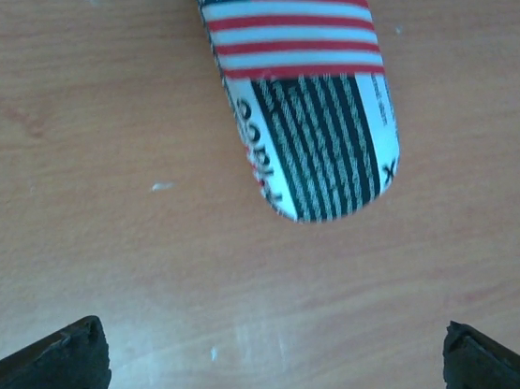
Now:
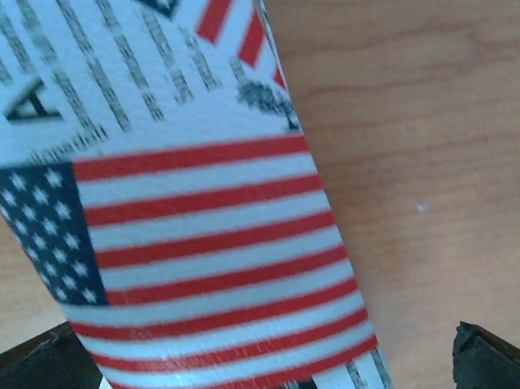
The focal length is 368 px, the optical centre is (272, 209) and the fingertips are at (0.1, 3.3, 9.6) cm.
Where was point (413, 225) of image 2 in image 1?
[394, 43]
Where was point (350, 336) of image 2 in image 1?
[374, 57]
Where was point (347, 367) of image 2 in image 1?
[371, 77]
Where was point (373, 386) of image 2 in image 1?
[384, 99]
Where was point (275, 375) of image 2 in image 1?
[336, 66]
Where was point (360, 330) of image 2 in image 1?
[378, 57]
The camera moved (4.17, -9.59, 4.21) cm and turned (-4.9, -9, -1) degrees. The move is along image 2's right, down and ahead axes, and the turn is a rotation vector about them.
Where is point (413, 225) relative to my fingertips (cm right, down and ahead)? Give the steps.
Same point in image 1: (394, 43)
Lens distortion: small
Without the rotation = (394, 43) rotated by (4.9, 9, 1) degrees = (473, -7)
Shift in y = -7 − 225 = -232 px
Pixels from centre = -7 − 209 = -216 px
Depth = (focal length × move down − pixels from centre × move ahead) / shift = (368 × (-9.59) − (-216) × 4.21) / (-232) = (-3529.12 − (-909.36)) / (-232) = -2619.76 / (-232) = 11.3 cm
Right of the camera = (x − centre x) × depth / focal length = (413 − 272) × 11.3 / 368 = 4.3 cm
Down from the camera = (y − centre y) × depth / focal length = (225 − 209) × 11.3 / 368 = 0.5 cm
Offset = (right, down, depth) − fingertips = (4.3, 0.5, 11.3) − (0.1, 3.3, 9.6) = (4.2, -2.8, 1.7) cm
Between the fingers? no
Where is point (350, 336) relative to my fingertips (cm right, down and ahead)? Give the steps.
Same point in image 1: (374, 57)
Lens distortion: small
Without the rotation = (374, 57) rotated by (4.9, 9, 1) degrees = (449, 10)
Shift in y = 10 − 336 = -326 px
Pixels from centre = 10 − 209 = -199 px
Depth = (focal length × move down − pixels from centre × move ahead) / shift = (368 × (-9.59) − (-199) × 4.21) / (-326) = (-3529.12 − (-837.79)) / (-326) = -2691.33 / (-326) = 8.3 cm
Right of the camera = (x − centre x) × depth / focal length = (350 − 272) × 8.3 / 368 = 1.8 cm
Down from the camera = (y − centre y) × depth / focal length = (336 − 209) × 8.3 / 368 = 2.9 cm
Offset = (right, down, depth) − fingertips = (1.8, 2.9, 8.3) − (0.1, 3.3, 9.6) = (1.7, -0.4, -1.3) cm
Between the fingers? yes
